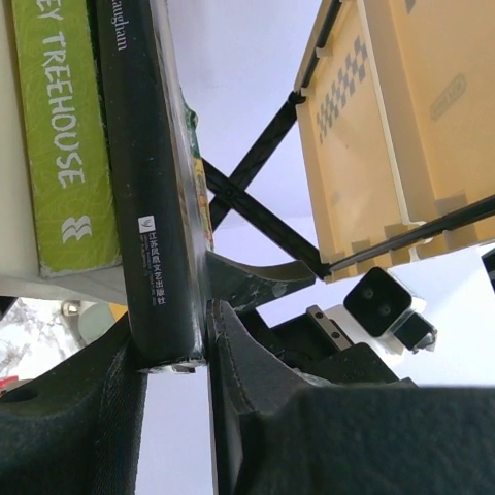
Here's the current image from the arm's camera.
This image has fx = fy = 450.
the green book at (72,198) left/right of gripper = left
